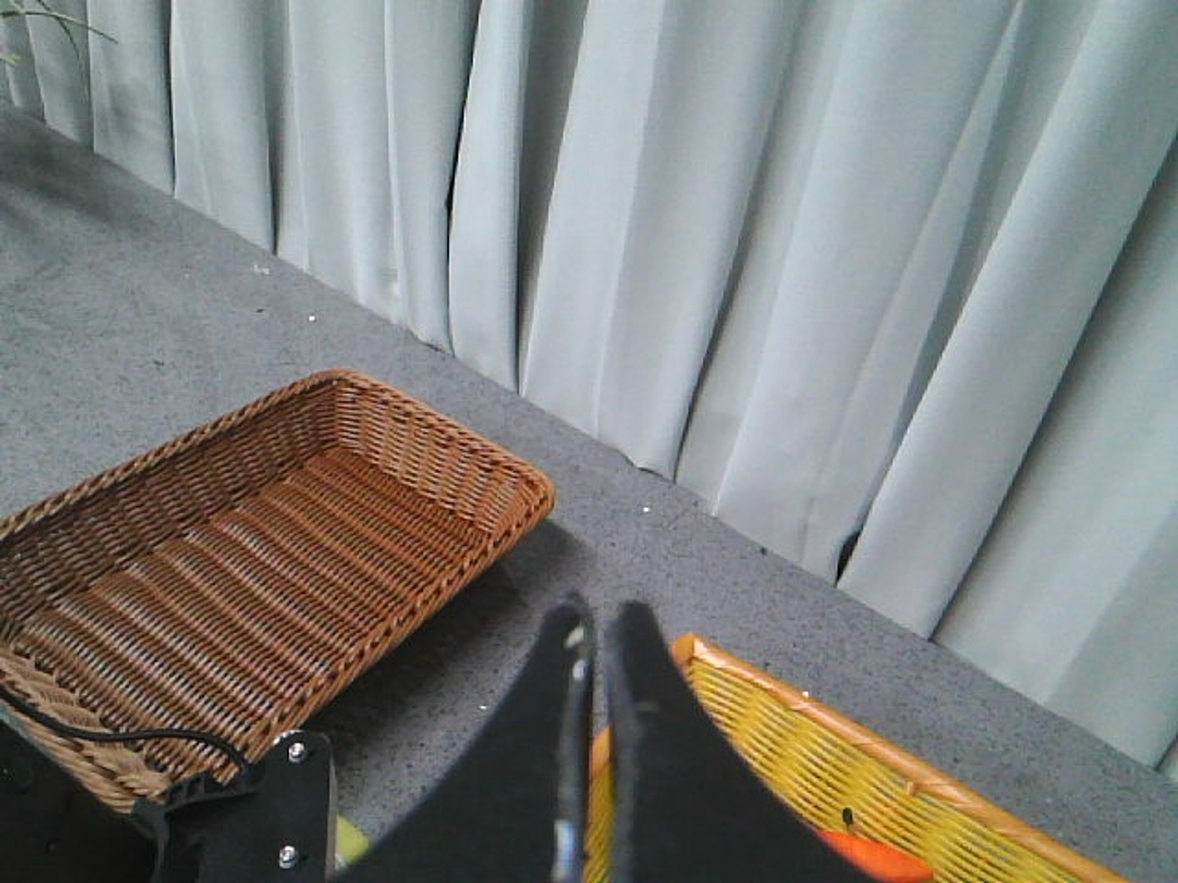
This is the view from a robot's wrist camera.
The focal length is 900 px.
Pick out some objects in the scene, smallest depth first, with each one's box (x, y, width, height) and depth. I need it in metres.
1. yellow crate: [585, 635, 541, 248]; 0.524 m
2. white curtain: [6, 0, 1172, 774]; 0.573 m
3. brown wicker basket: [0, 372, 554, 439]; 0.611 m

